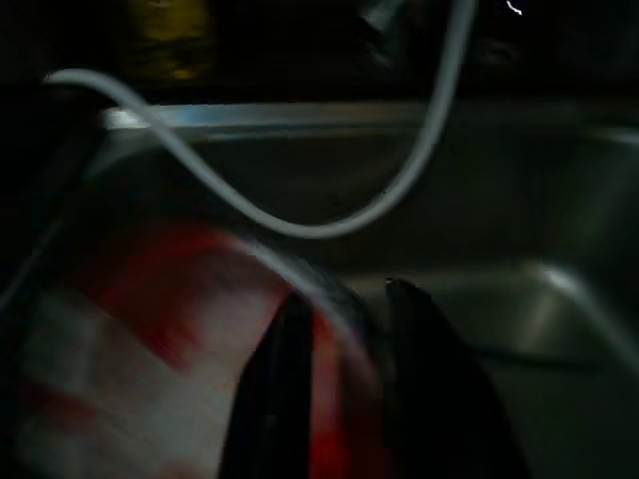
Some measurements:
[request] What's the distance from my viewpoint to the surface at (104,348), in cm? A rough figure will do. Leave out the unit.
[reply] 14
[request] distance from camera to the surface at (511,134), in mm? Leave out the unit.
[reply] 354
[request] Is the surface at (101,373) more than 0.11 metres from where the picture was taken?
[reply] yes
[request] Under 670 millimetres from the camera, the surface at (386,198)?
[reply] yes
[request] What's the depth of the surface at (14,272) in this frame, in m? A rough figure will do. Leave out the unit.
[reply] 0.20
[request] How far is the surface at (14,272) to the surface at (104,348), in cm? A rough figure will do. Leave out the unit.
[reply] 9
